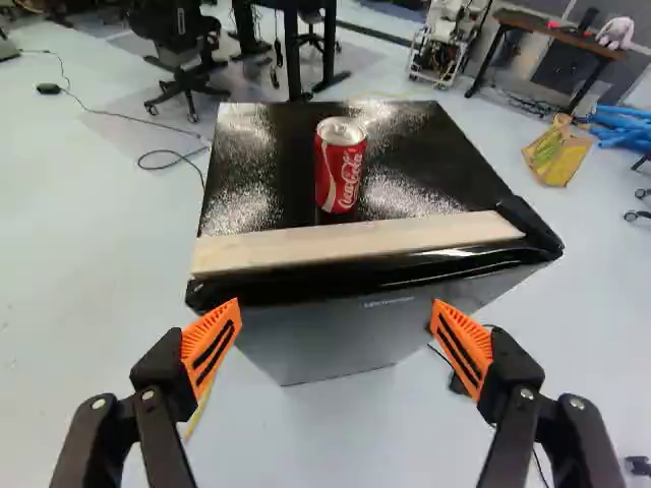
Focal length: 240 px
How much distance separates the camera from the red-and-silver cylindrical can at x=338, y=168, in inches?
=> ~10.8 inches.
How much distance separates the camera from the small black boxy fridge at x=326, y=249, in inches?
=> ~11.8 inches.
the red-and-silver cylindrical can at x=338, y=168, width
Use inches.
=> ~2.1 inches.
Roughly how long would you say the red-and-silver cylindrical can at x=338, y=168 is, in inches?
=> ~4.5 inches.
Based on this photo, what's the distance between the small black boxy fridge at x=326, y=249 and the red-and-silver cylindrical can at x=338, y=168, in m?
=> ~0.096 metres.
